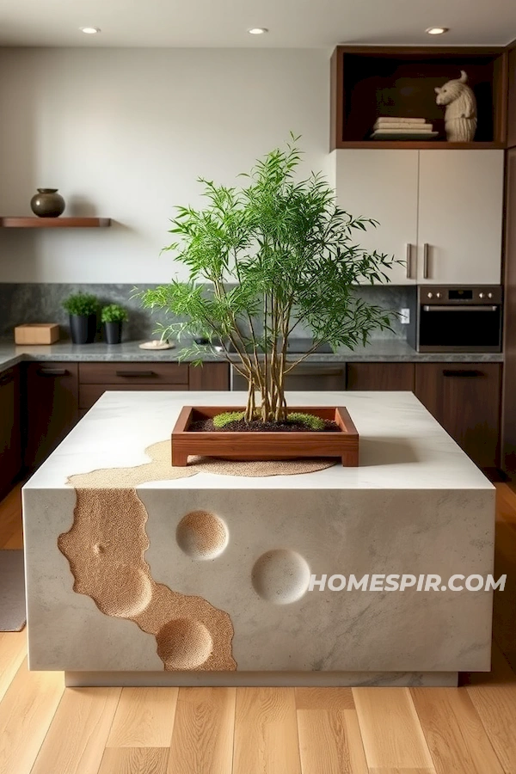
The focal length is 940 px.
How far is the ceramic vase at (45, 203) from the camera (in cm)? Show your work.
Edges: (30, 203), (65, 203)
Physical size ≈ 21.3 cm
Size in pixels = 65 − 30 = 35 px
Depth = focal length × physical size ÷ size in pixels = 940 × 21.3 ÷ 35 = 572.1 cm
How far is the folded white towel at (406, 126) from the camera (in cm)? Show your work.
Edges: (374, 125), (433, 125)
Physical size ≈ 34.5 cm
Size in pixels = 433 − 374 = 59 px
Depth = focal length × physical size ÷ size in pixels = 940 × 34.5 ÷ 59 = 549.7 cm
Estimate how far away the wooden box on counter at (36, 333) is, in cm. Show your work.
Edges: (14, 335), (59, 334)
Physical size ≈ 28.3 cm
Size in pixels = √((59 − 14)² + (335 − 334)²) = 45 px
Depth = focal length × physical size ÷ size in pixels = 940 × 28.3 ÷ 45 = 591.2 cm
